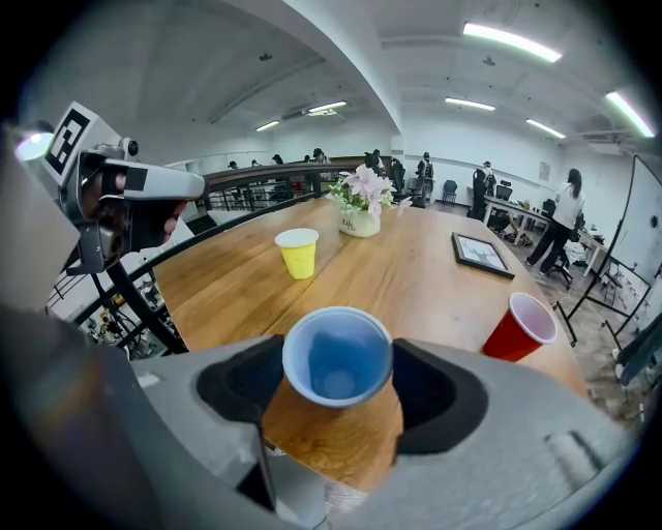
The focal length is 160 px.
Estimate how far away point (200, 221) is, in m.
4.107
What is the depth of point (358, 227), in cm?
43.2
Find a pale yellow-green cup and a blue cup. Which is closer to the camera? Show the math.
Pale yellow-green cup: pixel (302, 264), depth ≈ 26.9 cm
Blue cup: pixel (336, 352), depth ≈ 10.9 cm
Comparison: 10.9 < 26.9
Closer: blue cup
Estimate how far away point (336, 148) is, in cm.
504.2
